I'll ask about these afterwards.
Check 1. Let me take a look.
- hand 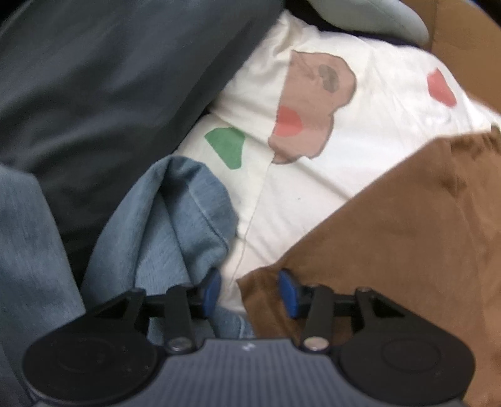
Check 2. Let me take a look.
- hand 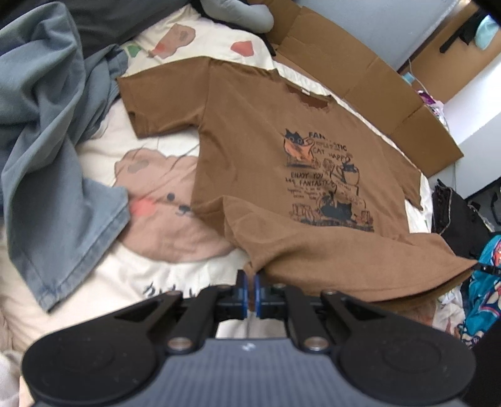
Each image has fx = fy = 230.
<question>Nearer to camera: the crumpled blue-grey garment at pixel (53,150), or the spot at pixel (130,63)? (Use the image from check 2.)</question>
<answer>Looks like the crumpled blue-grey garment at pixel (53,150).</answer>
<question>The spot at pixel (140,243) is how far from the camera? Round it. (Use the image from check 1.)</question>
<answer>The spot at pixel (140,243) sits about 13 cm away.</answer>
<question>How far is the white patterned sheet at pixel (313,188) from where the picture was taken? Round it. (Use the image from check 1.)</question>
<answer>Depth: 16 cm.</answer>
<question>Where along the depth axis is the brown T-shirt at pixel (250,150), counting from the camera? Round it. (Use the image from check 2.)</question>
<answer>Roughly 37 cm from the viewpoint.</answer>
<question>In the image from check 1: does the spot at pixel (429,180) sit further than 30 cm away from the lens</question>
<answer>no</answer>
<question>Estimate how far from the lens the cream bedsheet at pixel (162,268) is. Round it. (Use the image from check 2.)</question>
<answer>It's 26 cm away.</answer>
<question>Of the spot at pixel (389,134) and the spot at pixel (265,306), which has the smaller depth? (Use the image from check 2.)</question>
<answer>Closer: the spot at pixel (265,306)</answer>
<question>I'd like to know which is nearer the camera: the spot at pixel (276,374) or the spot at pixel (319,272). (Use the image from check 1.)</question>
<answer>The spot at pixel (276,374) sits closer.</answer>
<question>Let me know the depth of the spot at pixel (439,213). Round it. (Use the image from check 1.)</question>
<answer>Close to 12 cm.</answer>
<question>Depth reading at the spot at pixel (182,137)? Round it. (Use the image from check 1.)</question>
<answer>About 21 cm.</answer>
